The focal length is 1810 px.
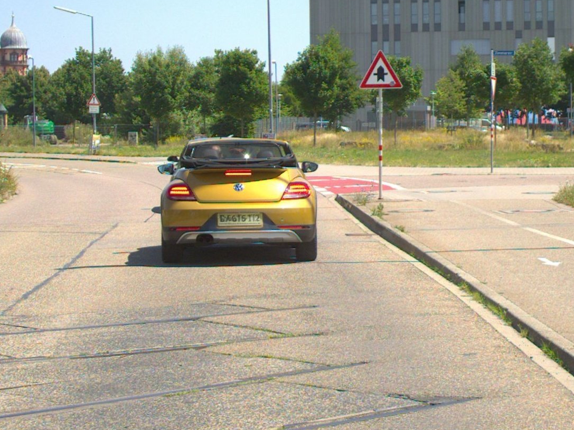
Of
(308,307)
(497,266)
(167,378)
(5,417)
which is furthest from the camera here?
(497,266)

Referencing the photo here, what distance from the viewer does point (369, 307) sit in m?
15.4

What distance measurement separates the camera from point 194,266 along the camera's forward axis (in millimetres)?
20331

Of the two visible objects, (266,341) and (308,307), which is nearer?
(266,341)

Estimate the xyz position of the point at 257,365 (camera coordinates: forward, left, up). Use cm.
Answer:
(1193, 19, -99)

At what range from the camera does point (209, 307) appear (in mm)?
16004

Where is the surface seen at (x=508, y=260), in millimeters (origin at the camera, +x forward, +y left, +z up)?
(19405, -2374, -481)

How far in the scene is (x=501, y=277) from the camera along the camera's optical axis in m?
17.4

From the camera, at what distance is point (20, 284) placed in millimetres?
18505

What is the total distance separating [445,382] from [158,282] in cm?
770

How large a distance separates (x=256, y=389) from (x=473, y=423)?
1853mm

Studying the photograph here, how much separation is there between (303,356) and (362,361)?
19.4 inches

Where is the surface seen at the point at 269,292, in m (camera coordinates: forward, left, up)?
(17.11, 0.16, -0.72)

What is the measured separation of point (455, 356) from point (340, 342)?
1389 mm

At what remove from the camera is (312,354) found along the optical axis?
40.5 feet

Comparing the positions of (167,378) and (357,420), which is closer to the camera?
(357,420)

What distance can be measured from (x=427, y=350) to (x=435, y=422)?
10.3ft

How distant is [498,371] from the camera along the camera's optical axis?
37.2 ft

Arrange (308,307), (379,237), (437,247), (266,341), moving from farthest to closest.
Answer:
1. (379,237)
2. (437,247)
3. (308,307)
4. (266,341)

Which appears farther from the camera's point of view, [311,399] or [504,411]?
[311,399]

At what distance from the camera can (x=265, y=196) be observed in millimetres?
19764

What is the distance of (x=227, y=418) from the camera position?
9.78m

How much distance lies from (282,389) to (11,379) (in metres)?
1.76
